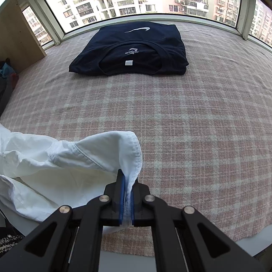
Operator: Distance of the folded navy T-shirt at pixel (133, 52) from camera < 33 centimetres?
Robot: Yes.
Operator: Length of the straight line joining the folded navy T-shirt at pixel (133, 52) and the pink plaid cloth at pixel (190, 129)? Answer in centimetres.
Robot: roughly 20.7 centimetres
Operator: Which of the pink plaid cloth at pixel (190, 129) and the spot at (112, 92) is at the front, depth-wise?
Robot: The pink plaid cloth at pixel (190, 129) is closest.
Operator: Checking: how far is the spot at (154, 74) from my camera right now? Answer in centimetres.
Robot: Close to 24.5 centimetres.
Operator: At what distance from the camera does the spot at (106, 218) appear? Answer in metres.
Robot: Roughly 0.064 metres from the viewpoint.
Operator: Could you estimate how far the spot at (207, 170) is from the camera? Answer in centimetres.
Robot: It's roughly 17.2 centimetres from the lens.
